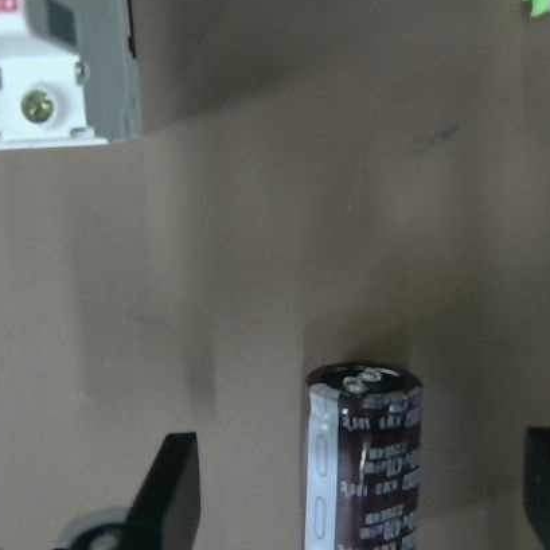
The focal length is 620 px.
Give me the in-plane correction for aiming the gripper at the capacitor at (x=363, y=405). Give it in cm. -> To face the capacitor at (x=363, y=405) head-on, the hand should translate 0.1 cm right and 1.7 cm up.
